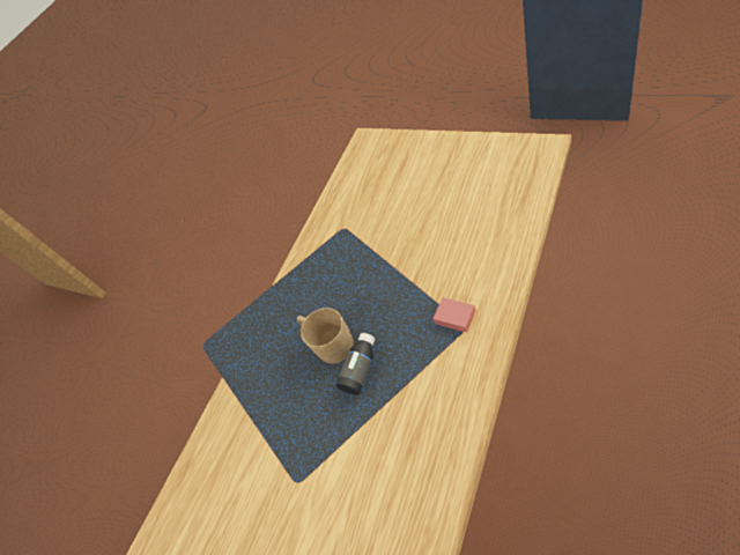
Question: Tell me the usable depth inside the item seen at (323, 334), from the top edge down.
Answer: 7 centimetres

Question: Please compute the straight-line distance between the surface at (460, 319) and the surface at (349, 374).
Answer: 24 centimetres

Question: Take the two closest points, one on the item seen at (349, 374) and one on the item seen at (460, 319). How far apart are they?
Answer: 12 centimetres

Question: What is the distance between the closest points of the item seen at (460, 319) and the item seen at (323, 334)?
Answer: 17 centimetres

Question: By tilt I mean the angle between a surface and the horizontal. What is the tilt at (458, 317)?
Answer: 0°

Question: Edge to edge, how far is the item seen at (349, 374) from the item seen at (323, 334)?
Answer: 1 centimetre

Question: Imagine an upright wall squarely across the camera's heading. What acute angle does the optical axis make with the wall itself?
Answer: 39°

